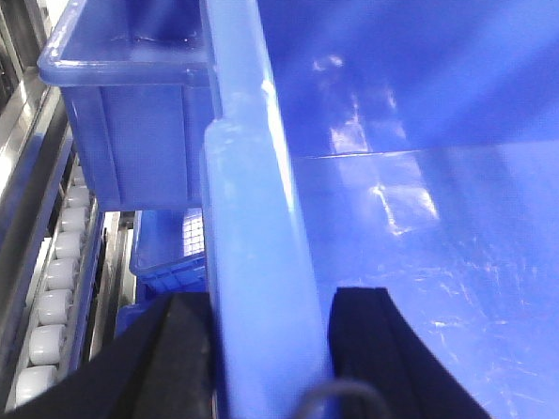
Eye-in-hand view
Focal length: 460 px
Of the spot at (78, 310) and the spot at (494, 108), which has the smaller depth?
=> The spot at (494, 108)
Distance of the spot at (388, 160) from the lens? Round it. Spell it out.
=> Thirty-five centimetres
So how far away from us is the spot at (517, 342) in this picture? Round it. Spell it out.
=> Twenty-nine centimetres
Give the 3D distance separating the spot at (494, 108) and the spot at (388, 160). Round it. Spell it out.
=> Eight centimetres
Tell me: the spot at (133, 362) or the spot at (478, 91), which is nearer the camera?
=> The spot at (133, 362)
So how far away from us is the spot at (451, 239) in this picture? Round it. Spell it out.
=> Thirty-two centimetres
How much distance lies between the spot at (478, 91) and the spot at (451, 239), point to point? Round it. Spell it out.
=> Ten centimetres
